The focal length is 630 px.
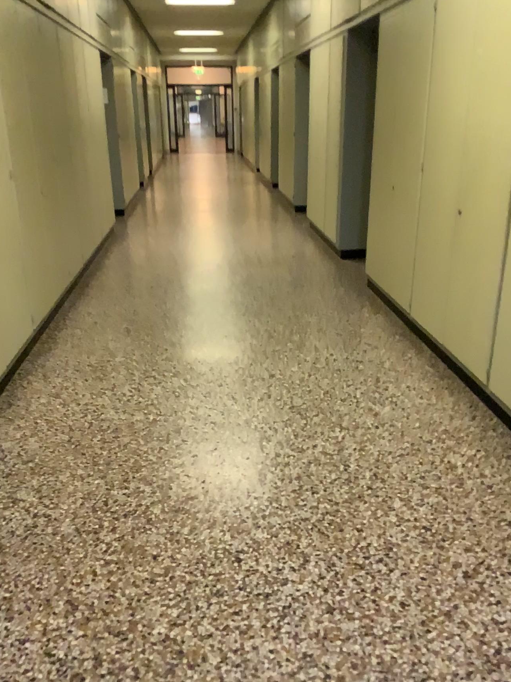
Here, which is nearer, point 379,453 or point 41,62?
point 379,453

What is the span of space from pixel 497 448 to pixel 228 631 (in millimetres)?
1604

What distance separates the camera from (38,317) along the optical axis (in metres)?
4.30

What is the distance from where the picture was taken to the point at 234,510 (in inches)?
98.5

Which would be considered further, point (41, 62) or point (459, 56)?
point (41, 62)

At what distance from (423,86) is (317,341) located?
1.75m

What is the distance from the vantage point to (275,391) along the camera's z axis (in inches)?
139

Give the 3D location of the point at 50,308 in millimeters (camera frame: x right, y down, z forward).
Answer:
(-1526, -240, 4675)

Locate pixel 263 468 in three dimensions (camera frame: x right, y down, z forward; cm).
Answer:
(4, 57, 278)

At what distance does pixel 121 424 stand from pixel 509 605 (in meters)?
1.96

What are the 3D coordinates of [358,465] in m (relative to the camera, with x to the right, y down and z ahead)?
(0.46, 0.56, 2.78)

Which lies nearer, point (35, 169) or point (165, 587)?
point (165, 587)

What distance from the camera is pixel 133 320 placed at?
4703mm

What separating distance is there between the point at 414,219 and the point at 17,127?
2651 millimetres

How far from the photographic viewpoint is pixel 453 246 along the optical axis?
3571mm

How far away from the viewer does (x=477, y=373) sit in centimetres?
333

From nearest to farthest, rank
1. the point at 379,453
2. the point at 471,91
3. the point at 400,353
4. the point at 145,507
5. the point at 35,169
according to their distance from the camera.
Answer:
the point at 145,507, the point at 379,453, the point at 471,91, the point at 400,353, the point at 35,169

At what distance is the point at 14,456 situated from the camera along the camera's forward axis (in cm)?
291

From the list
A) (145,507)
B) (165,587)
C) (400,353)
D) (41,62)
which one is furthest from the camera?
(41,62)

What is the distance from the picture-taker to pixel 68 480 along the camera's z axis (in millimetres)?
2711

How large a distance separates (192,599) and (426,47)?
3.41m

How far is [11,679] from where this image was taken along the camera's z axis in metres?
1.78

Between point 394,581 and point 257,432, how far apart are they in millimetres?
1143
